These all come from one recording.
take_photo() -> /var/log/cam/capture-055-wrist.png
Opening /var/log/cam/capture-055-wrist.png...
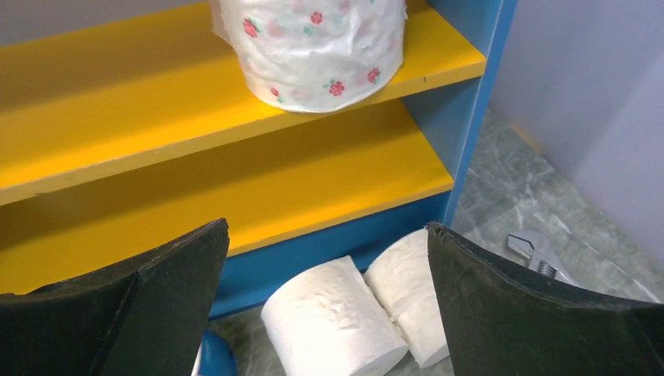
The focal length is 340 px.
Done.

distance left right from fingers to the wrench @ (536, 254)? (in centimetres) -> Probably 25 cm to the right.
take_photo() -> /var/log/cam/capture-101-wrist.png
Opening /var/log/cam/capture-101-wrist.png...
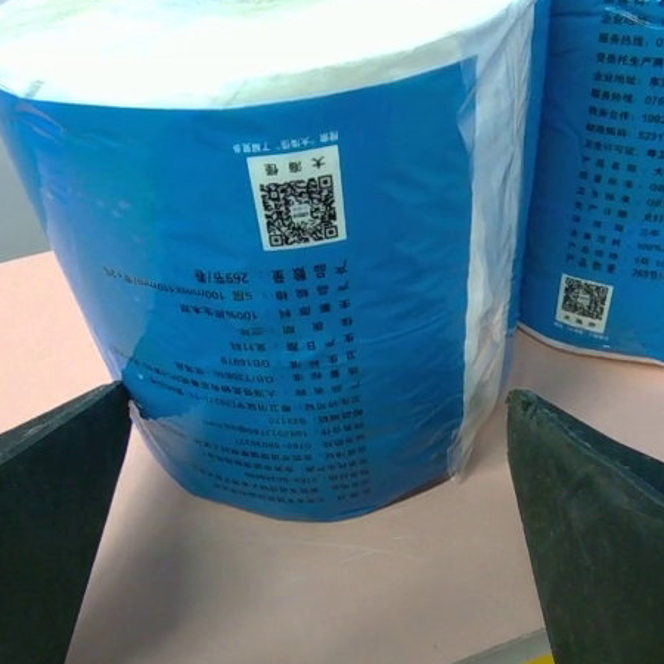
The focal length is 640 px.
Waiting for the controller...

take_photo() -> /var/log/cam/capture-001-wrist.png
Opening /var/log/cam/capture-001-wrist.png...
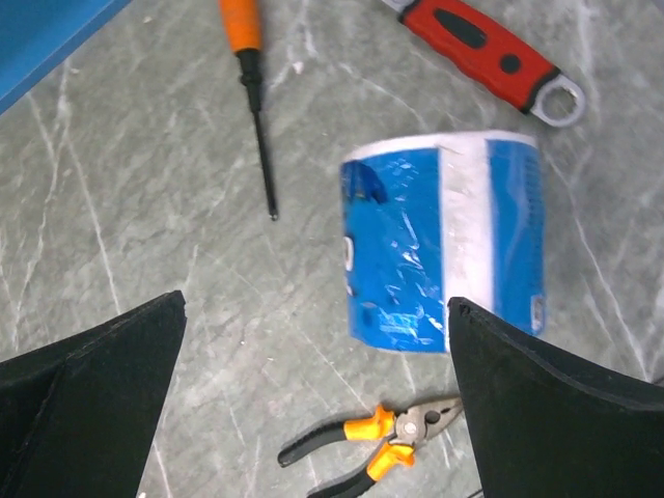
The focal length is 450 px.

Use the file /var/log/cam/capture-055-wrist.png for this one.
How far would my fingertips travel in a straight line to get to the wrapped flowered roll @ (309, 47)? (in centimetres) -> My estimate: 10 cm.
